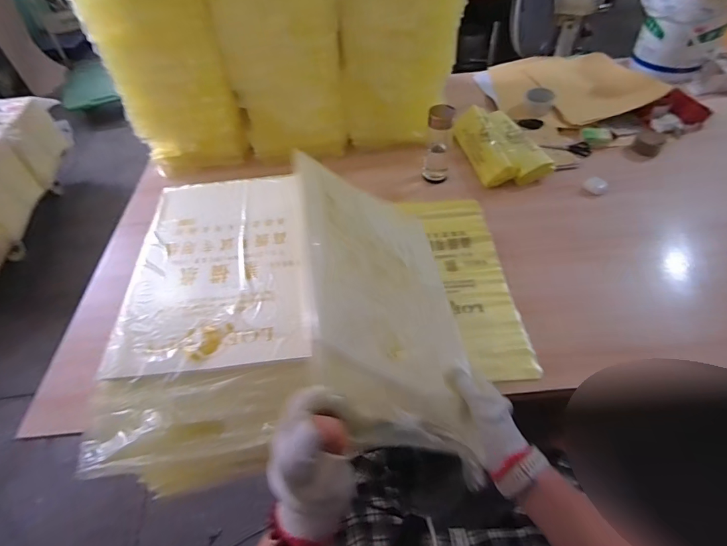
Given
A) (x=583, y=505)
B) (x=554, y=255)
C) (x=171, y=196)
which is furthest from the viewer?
(x=554, y=255)

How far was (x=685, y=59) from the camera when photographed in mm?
1148

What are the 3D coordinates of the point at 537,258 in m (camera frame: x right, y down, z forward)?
(0.461, -0.038, 1.011)

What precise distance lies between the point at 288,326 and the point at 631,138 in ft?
3.530

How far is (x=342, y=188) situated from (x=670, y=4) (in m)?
1.214

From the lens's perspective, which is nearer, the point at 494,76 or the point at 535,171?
the point at 535,171

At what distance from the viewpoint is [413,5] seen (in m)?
0.889

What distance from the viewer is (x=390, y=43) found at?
953 mm

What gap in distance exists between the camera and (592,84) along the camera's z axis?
1195mm

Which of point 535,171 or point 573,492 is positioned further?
point 535,171

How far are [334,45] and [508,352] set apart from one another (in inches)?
31.49

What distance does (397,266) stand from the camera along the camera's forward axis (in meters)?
0.573

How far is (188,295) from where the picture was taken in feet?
1.786

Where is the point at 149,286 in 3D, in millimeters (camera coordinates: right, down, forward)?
(-316, 19, 560)

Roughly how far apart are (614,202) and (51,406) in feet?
4.289

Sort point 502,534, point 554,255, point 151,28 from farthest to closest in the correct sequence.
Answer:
point 554,255, point 151,28, point 502,534

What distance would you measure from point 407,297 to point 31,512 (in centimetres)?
167.9

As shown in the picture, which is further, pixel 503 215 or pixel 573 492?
pixel 503 215

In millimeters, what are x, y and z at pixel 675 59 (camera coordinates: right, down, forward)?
(950, -650, 1160)

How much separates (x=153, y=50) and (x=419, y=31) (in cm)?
62.8

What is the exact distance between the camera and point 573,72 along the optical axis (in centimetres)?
122.8

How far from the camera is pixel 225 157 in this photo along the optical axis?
3.608ft

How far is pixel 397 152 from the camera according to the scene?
1136 mm
